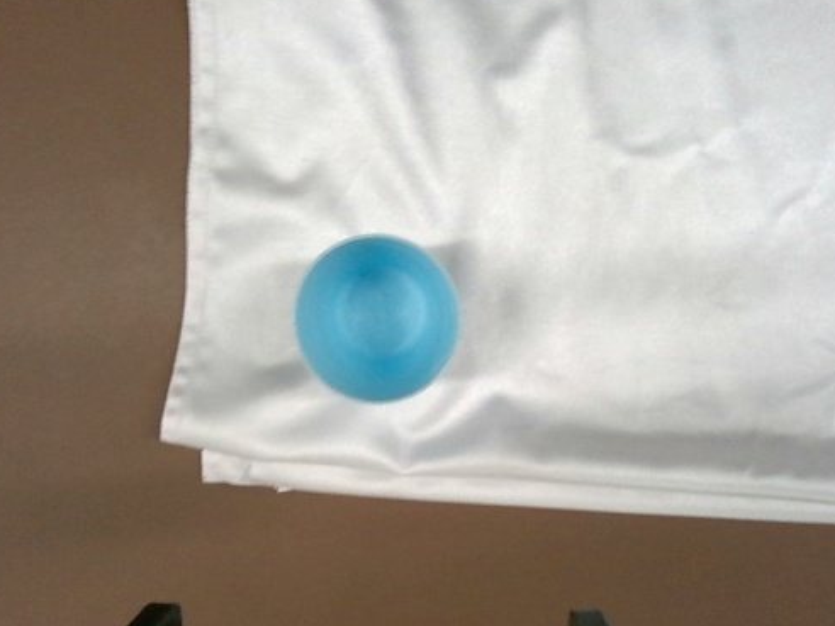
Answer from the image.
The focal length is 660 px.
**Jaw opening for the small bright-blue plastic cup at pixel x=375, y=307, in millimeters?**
It's about 75 mm across.

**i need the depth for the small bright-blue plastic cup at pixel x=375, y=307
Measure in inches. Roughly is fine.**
12 in or so.

